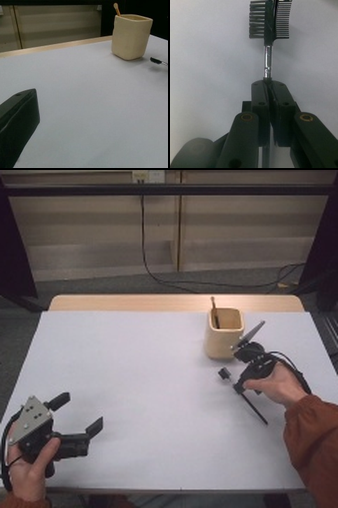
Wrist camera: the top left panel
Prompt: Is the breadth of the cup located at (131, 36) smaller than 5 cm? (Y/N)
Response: N

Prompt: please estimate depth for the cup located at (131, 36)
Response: Approx. 39.1 cm

